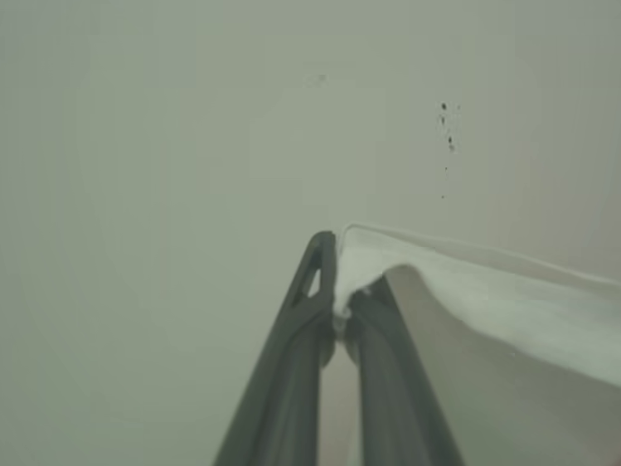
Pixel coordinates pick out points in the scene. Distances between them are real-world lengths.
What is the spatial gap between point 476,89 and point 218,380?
11.43 inches

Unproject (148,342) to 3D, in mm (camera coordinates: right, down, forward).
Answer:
(-107, 72, 288)

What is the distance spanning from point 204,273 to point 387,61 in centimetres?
20.4

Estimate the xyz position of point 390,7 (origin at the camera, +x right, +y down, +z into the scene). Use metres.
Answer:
(0.070, -0.195, 0.335)

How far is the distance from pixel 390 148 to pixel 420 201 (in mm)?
49

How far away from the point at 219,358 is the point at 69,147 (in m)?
0.181

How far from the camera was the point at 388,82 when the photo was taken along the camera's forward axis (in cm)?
30.0

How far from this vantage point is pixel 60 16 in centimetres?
37.8

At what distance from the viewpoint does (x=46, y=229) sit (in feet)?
0.960

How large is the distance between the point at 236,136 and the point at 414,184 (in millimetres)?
135

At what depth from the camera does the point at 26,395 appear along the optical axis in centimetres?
29.1

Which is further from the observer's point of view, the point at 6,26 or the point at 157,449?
the point at 6,26

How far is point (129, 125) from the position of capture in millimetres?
299

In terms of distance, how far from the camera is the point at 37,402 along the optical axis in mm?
290

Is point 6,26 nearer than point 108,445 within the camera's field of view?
No

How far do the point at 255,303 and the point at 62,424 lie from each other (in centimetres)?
15.0

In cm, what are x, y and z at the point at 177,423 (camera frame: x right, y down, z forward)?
(-8.7, 12.6, 28.5)

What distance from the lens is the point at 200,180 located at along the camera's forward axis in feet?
0.950

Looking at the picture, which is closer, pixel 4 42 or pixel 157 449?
pixel 157 449

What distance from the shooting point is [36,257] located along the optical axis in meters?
0.292

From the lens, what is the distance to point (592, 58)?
0.284m
